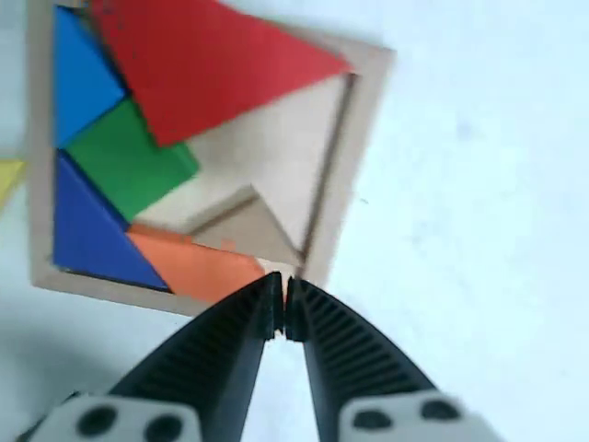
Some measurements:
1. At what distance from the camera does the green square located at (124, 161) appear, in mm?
Roughly 148 millimeters from the viewpoint.
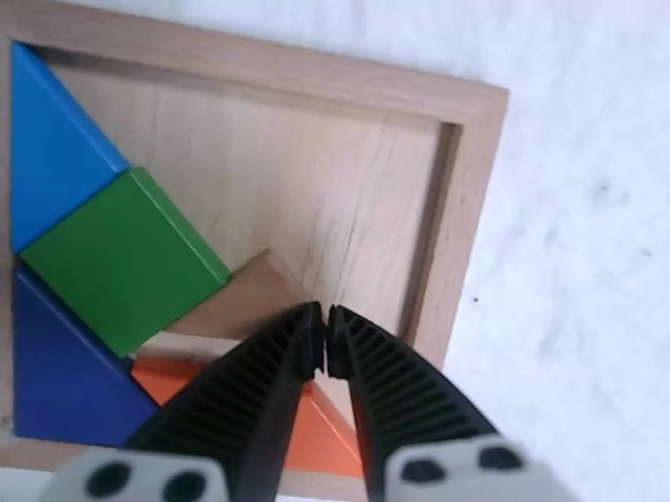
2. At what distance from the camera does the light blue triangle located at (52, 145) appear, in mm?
Roughly 105 millimeters from the viewpoint.
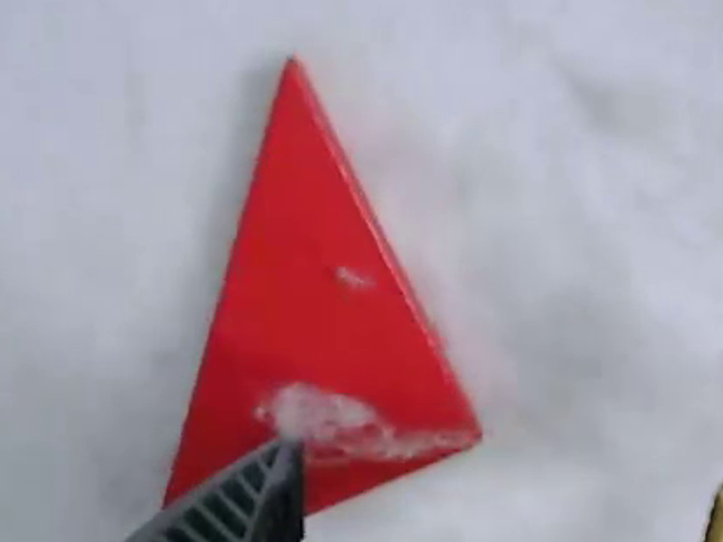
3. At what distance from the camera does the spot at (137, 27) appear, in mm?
Roughly 123 millimeters from the viewpoint.
